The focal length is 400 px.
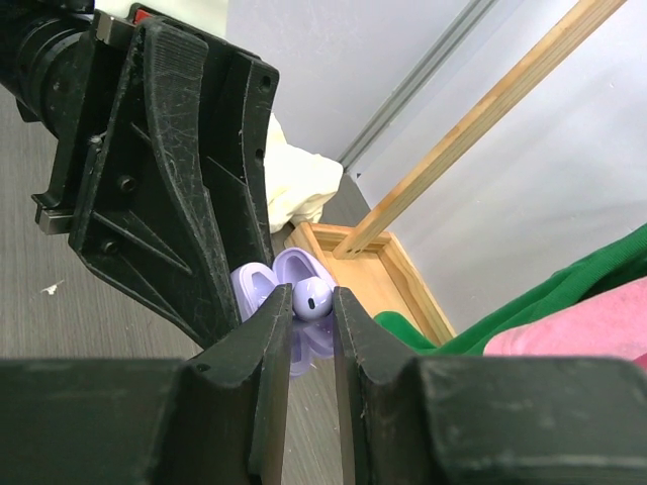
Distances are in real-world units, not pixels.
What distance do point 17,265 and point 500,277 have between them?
2.235ft

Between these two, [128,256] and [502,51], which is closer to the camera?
[128,256]

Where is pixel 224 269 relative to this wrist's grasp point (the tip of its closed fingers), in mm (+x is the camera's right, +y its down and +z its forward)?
(-33, -9, 2)

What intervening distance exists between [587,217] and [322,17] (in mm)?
529

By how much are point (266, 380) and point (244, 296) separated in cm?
8.3

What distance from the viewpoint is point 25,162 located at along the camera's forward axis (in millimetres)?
435

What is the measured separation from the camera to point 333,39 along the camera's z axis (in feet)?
2.282

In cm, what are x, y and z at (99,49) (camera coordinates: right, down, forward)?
(-7.7, -6.9, 13.8)

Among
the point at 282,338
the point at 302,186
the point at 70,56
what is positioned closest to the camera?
the point at 282,338

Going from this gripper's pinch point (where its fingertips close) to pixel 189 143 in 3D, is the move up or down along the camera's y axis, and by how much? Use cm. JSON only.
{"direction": "up", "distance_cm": 5.6}

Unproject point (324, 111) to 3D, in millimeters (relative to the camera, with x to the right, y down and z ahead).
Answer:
(12, -281, 823)

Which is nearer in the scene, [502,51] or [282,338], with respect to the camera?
[282,338]

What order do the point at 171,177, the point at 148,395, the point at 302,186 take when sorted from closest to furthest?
the point at 148,395
the point at 171,177
the point at 302,186

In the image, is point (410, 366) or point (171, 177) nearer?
point (410, 366)

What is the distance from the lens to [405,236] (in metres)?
0.840

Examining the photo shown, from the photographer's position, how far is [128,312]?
39.8cm

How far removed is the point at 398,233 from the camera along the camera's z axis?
0.854 m

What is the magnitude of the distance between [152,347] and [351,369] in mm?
367

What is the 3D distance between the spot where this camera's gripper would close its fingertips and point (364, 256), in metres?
0.581

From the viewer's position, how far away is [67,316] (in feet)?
1.182

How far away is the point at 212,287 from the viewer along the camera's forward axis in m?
0.148

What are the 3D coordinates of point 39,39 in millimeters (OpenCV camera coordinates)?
(-123, -92, 174)

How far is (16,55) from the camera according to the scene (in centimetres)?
17.8

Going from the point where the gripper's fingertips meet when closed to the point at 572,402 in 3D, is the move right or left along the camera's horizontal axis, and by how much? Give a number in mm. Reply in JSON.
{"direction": "right", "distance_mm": 23}

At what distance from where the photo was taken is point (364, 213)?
0.855 metres

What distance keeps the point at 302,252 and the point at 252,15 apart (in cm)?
58.0

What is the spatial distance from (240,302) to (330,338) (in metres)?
0.038
